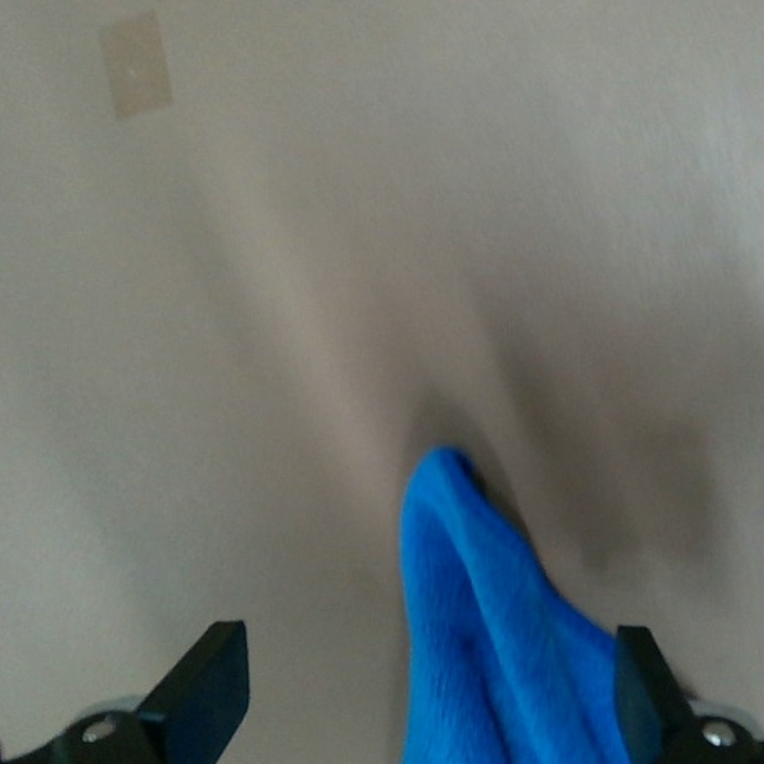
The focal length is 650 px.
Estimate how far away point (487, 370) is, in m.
0.194
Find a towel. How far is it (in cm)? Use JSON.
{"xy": [512, 722], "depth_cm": 19.6}
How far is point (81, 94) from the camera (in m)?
0.214
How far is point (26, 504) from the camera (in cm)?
24.6
